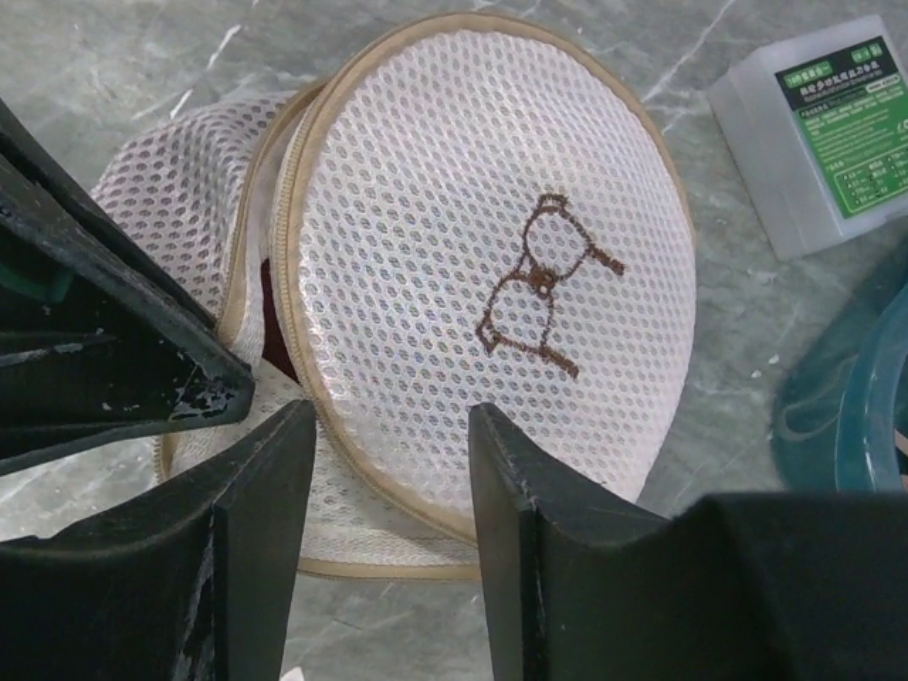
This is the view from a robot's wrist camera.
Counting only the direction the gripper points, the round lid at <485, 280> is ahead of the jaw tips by 4.4 cm.
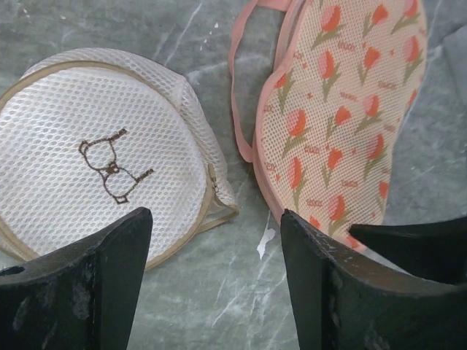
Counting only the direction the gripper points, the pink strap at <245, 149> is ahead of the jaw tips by 14.3 cm.
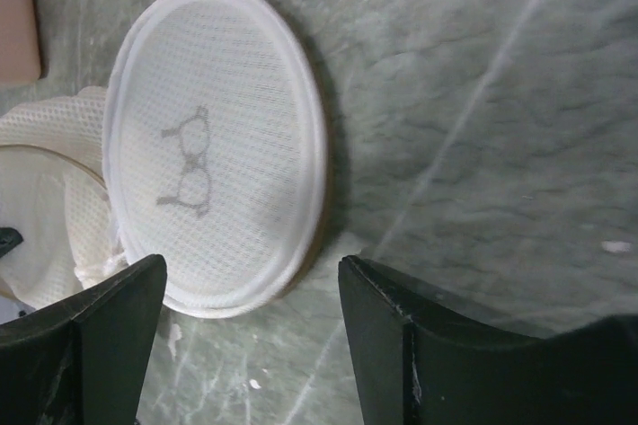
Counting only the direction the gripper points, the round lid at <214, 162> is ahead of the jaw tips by 5.8 cm.
